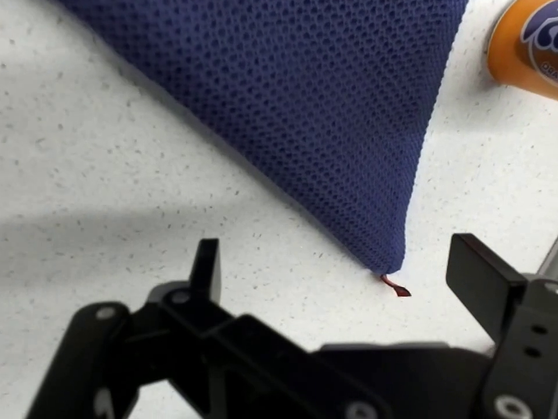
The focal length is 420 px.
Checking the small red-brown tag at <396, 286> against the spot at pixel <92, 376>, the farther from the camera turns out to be the small red-brown tag at <396, 286>.
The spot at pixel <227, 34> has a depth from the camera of 18.6 centimetres.
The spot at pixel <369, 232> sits 28.2 centimetres from the camera.
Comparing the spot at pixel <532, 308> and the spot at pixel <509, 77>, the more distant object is the spot at pixel <509, 77>.
